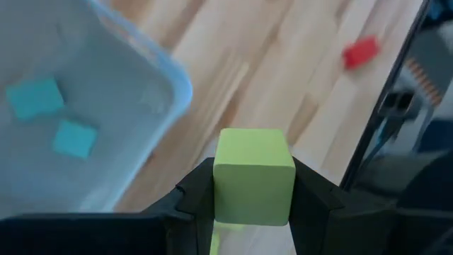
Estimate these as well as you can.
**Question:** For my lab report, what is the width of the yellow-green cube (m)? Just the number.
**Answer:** 0.029

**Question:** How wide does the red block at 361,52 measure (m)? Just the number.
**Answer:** 0.035

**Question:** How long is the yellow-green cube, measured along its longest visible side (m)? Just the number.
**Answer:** 0.042

